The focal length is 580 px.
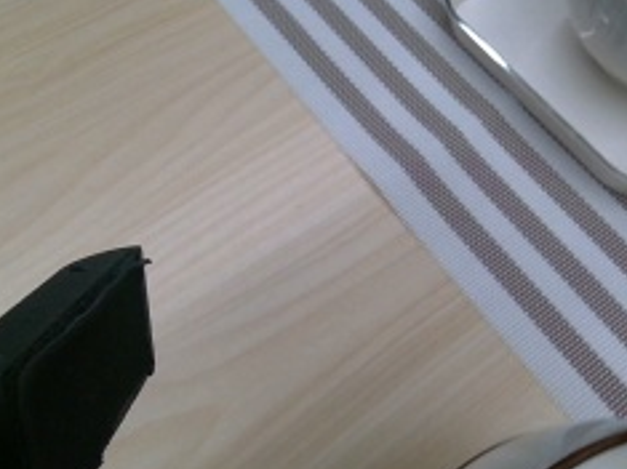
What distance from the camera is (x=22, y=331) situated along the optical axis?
7.1cm

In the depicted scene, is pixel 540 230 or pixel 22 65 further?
pixel 22 65

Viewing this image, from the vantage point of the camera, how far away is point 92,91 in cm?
27.4

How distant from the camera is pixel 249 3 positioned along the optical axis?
0.971 ft

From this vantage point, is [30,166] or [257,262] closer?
[257,262]

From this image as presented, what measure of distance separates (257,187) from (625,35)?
6.24 inches

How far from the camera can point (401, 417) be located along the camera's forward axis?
21.1 centimetres

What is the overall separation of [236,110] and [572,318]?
0.561 ft

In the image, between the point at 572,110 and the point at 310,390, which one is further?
the point at 572,110

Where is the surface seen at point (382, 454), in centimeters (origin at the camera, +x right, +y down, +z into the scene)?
(2.5, 7.9, 20.6)

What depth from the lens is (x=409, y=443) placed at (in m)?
0.21

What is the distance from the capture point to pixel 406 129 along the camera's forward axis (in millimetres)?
263

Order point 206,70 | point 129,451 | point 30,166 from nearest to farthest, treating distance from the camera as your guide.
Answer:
point 129,451 < point 30,166 < point 206,70

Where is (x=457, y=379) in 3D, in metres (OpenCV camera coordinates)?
(0.055, 0.055, 0.216)

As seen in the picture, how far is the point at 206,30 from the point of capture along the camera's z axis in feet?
0.95

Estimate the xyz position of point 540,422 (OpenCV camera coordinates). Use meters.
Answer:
(0.084, 0.070, 0.209)

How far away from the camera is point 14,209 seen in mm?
249

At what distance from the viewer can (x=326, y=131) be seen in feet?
0.86

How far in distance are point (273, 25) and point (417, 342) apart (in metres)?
0.17

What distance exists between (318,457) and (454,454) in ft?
0.16

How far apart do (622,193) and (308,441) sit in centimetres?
17.0

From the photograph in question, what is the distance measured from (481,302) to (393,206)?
54mm

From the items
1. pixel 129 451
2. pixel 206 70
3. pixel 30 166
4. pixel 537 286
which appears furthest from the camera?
pixel 206 70
